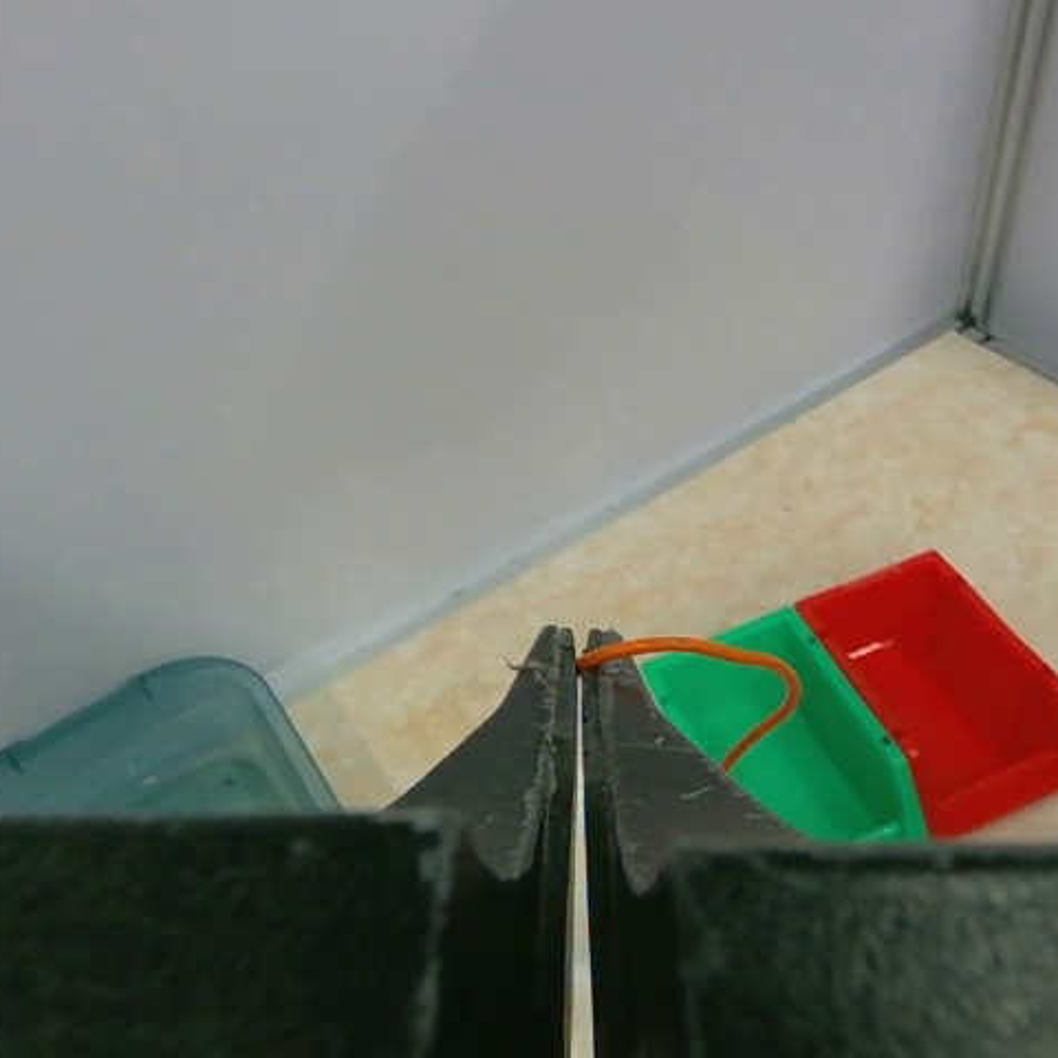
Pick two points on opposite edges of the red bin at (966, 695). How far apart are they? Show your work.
Real size ≈ 18.3 cm
Opposite edges: (885, 569), (1026, 806)
Size in the image = sqrt((1026 - 885)^2 + (806 - 569)^2) = 276 px
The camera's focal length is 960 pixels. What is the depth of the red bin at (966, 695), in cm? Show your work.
Distance from the camera = focal length * real size / size in the image = 960 * 18.3 / 276 = 63.7 cm
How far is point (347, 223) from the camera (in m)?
0.609
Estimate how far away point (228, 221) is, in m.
0.567
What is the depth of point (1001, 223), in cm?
97.7
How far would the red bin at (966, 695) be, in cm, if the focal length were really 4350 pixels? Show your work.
Distance from the camera = focal length * real size / size in the image = 4350 * 18.3 / 276 = 288.4 cm
